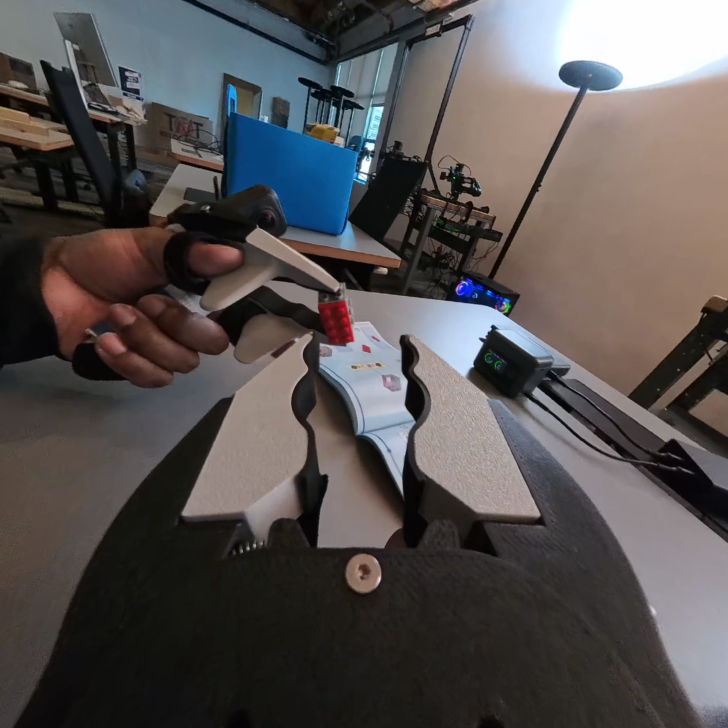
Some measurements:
Find the distance between the spot at (408,183) and the camera. (in inches)

Roughly 48.9 inches.

Farther one, the spot at (53,601) or the spot at (380,584)?

The spot at (53,601).

Depth comparison between the spot at (295,138) and the spot at (571,70): which is farther?

The spot at (571,70).

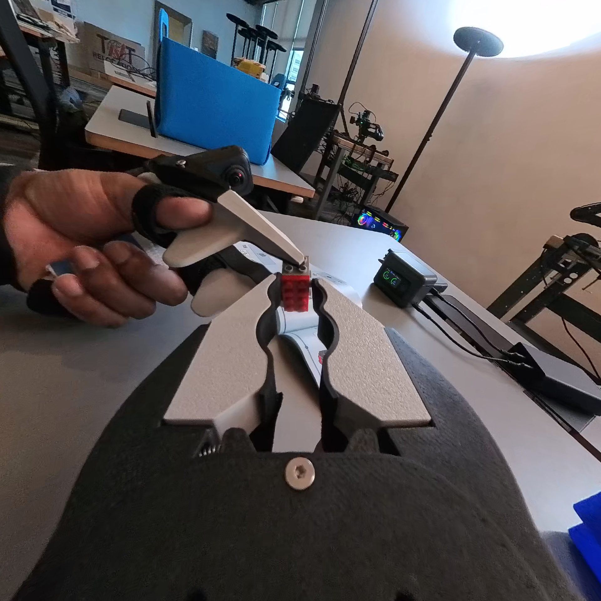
Find the distance between the spot at (581,357) and the camera. (in inches)

Roughly 68.7 inches.

Farther one, the spot at (319,410) or the spot at (360,195)?

The spot at (360,195).

Depth comparison between the spot at (96,90) and the spot at (295,400): which is farther?

The spot at (96,90).

